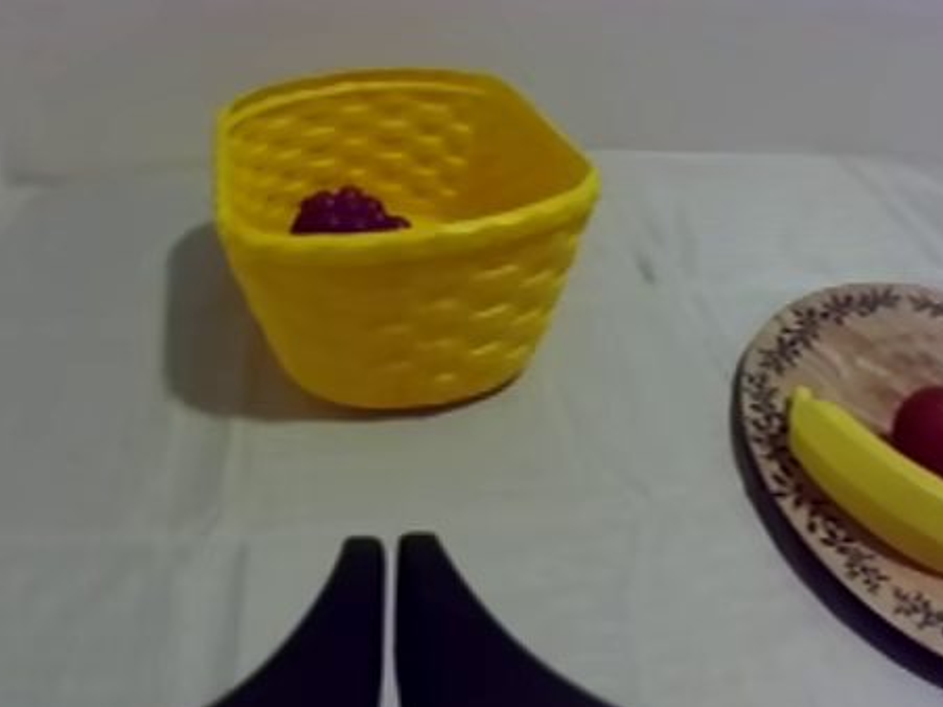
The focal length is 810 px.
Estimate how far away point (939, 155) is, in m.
0.645
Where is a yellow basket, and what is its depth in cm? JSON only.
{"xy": [404, 312], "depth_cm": 36.6}
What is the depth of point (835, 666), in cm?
28.7
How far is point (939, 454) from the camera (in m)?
0.330
